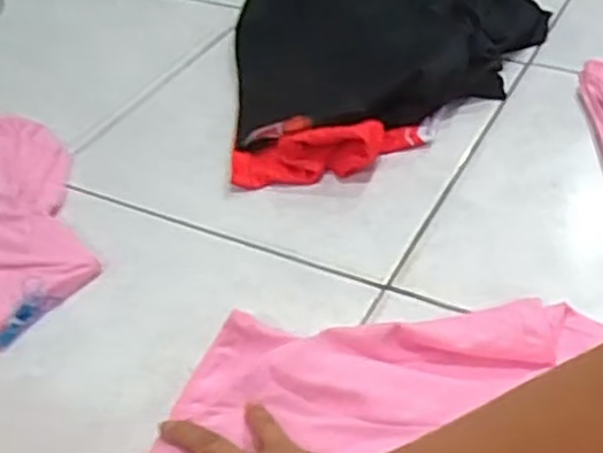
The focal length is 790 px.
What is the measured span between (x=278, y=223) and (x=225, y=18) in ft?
1.47

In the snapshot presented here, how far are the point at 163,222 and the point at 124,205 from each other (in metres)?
0.05

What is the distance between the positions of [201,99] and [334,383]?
47.9cm

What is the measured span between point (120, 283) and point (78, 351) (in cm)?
7.5

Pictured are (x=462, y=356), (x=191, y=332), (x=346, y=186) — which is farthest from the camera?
(x=346, y=186)

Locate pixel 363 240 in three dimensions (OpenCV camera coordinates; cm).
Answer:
(5.8, 1.3, 73.3)

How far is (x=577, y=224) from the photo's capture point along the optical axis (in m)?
0.72

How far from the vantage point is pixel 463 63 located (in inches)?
33.67

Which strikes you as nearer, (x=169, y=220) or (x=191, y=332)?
(x=191, y=332)

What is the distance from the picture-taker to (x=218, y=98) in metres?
0.95

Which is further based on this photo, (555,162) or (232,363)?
(555,162)

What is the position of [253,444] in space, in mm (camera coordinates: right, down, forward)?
(-32, 152, 583)

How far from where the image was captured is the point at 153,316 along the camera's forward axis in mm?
707

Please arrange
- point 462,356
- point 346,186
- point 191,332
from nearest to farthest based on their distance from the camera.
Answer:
point 462,356 → point 191,332 → point 346,186

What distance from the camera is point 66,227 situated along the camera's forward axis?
79.6cm

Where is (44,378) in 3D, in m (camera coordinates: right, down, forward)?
(-0.200, 0.118, 0.669)

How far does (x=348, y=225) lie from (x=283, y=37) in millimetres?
319

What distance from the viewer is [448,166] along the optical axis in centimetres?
80.8

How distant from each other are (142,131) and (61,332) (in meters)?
0.30

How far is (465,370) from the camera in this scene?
59.8 centimetres

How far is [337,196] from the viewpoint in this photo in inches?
30.85

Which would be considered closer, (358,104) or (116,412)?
(116,412)

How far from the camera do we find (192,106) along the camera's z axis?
95.2 cm
